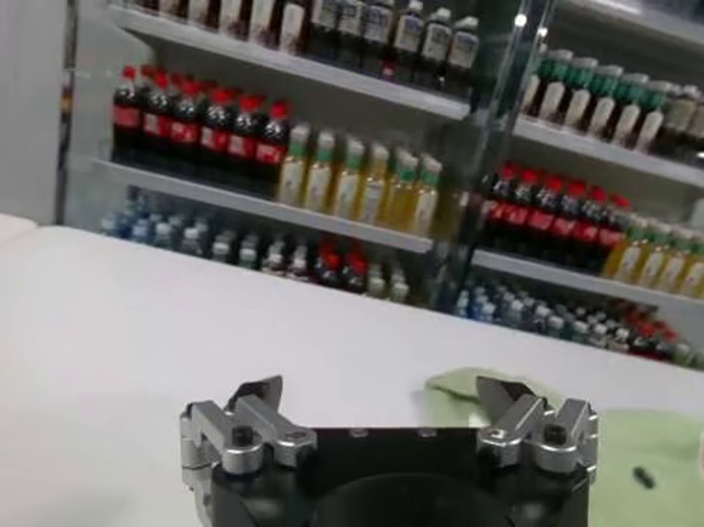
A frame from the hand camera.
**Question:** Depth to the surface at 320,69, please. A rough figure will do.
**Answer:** 115 centimeters

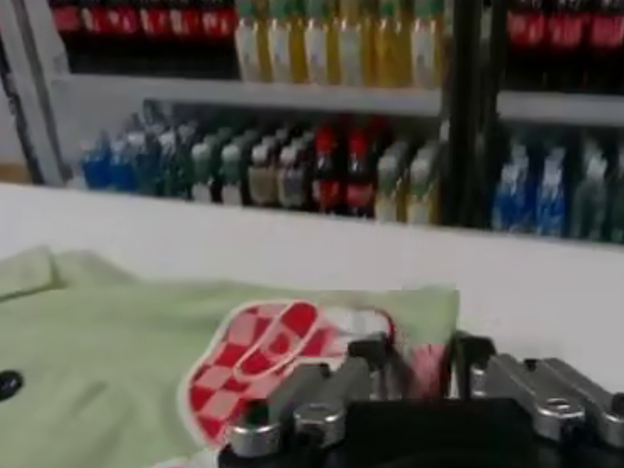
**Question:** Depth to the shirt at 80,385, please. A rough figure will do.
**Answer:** 28 centimeters

